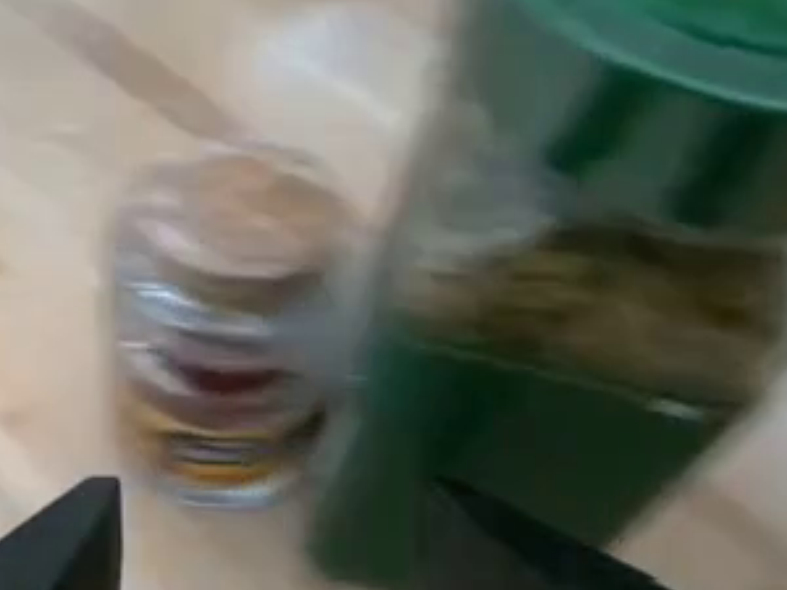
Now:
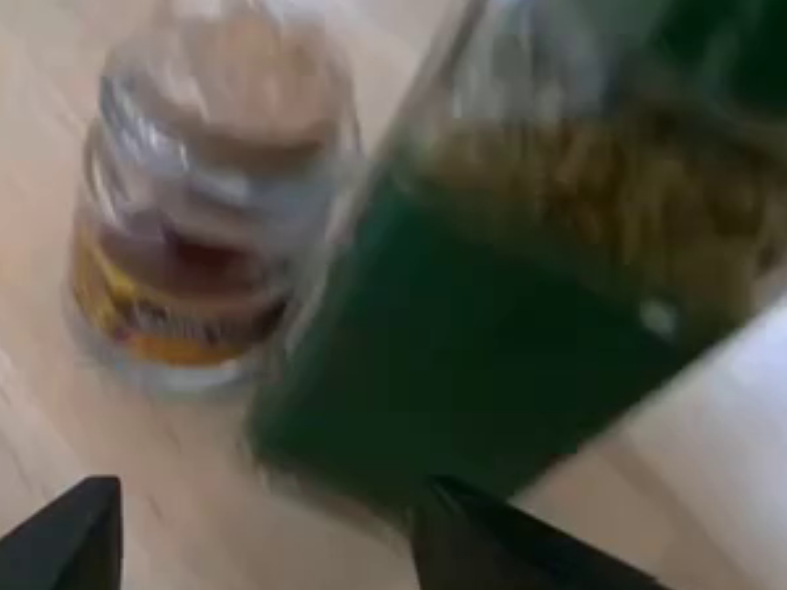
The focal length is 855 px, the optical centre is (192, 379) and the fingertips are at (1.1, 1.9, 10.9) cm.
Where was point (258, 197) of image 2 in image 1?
[266, 325]
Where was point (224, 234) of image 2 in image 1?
[239, 363]
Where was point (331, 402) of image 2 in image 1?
[370, 511]
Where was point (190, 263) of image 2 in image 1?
[212, 395]
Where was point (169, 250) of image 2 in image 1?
[191, 385]
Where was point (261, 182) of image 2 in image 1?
[266, 310]
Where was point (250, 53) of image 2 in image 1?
[236, 193]
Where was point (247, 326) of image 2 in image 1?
[279, 445]
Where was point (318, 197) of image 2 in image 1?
[325, 314]
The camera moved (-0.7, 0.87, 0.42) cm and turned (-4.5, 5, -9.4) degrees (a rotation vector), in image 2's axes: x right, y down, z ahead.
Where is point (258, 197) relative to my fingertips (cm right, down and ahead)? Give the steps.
In image 1: (266, 325)
Lens distortion: small
Corrected for the turn = (266, 325) rotated by (4.5, -5, 9.4) degrees = (205, 265)
Disparity in y = 265 - 197 = 68 px
Pixels from centre = 265 - 379 = -114 px
Depth = (focal length * move down - pixels from centre * move ahead) / disparity = (855 * 0.87 - (-114) * 0.42) / 68 = (743.85 - (-47.88)) / 68 = 791.73 / 68 = 11.6 cm
Right of the camera = (x - centre x) * depth / focal length = (258 - 192) * 11.6 / 855 = 0.9 cm
Down from the camera = (y - centre y) * depth / focal length = (197 - 379) * 11.6 / 855 = -2.5 cm
From the fingertips = (right, down, depth) - fingertips = (0.9, -2.5, 11.6) - (1.1, 1.9, 10.9) = (-0.2, -4.4, 0.7) cm
Between the fingers? no
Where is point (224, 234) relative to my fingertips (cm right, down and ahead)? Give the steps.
In image 1: (239, 363)
Lens distortion: small
Corrected for the turn = (239, 363) rotated by (4.5, -5, 9.4) degrees = (172, 298)
Disparity in y = 298 - 234 = 64 px
Pixels from centre = 298 - 379 = -81 px
Depth = (focal length * move down - pixels from centre * move ahead) / disparity = (855 * 0.87 - (-81) * 0.42) / 64 = (743.85 - (-34.02)) / 64 = 777.87 / 64 = 12.2 cm
Right of the camera = (x - centre x) * depth / focal length = (224 - 192) * 12.2 / 855 = 0.5 cm
Down from the camera = (y - centre y) * depth / focal length = (234 - 379) * 12.2 / 855 = -2.1 cm
From the fingertips = (right, down, depth) - fingertips = (0.5, -2.1, 12.2) - (1.1, 1.9, 10.9) = (-0.6, -4.0, 1.3) cm
Between the fingers? no
